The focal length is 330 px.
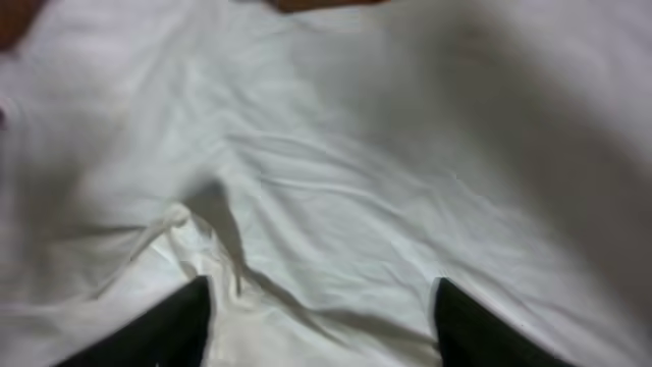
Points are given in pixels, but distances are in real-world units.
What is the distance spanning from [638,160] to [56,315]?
494 millimetres

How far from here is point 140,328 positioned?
0.063 metres

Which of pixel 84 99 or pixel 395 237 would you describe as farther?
pixel 84 99

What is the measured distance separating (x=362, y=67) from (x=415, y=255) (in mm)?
167

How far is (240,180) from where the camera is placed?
0.282 metres

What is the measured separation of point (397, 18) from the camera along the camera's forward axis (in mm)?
299

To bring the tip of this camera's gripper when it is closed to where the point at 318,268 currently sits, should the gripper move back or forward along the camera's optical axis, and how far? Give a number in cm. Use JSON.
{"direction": "forward", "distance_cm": 17.1}

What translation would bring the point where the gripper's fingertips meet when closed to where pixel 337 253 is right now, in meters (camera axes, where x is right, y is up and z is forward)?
(0.012, -0.023, 0.173)

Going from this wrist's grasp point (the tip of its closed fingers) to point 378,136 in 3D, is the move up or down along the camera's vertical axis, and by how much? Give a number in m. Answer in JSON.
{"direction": "up", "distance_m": 0.074}

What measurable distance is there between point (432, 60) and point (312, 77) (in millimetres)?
107

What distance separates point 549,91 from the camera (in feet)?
0.916

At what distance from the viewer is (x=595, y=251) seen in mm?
257

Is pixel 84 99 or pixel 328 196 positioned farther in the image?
pixel 84 99

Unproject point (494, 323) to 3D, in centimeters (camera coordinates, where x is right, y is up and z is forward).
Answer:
(3.5, -2.9, 6.7)

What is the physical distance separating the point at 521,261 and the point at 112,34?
1.368ft

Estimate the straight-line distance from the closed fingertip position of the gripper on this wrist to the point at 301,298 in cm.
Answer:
17.7

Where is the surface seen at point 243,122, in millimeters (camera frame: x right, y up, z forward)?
(-70, 52, 291)

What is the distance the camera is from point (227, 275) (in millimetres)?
261

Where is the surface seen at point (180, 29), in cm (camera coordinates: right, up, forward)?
(-13.5, 14.5, 31.1)

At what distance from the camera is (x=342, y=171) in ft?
0.915

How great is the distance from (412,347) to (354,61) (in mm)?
240

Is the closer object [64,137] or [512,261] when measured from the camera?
[512,261]

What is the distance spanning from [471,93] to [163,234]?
28.9 centimetres

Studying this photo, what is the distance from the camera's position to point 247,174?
28.3 cm

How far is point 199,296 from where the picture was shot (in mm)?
83
